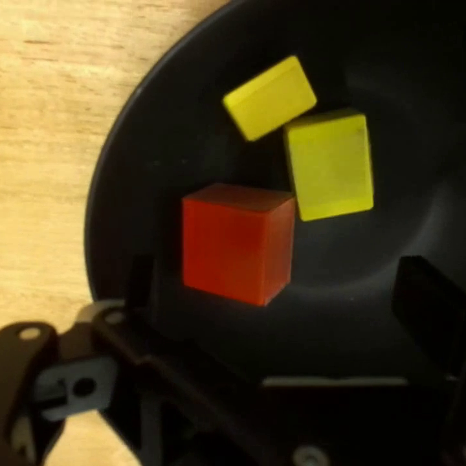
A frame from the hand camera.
Were the photo printed and hung upside down on a wall, which of the larger block near 331,169 or the red block near 227,246 would be seen nearer the ceiling?
Answer:
the red block
Approaching the red block near 227,246 to sweep it apart from the larger block near 331,169: come at it from the left or right, in camera terms?
Answer:
right
Moving the larger block near 331,169 only sideways to close the gap with the red block near 227,246, does it go right or left?
Answer:
left
With scissors working down from the picture's top, which of the red block near 227,246 or the small block near 271,96 do they reach first?
Answer:
the small block
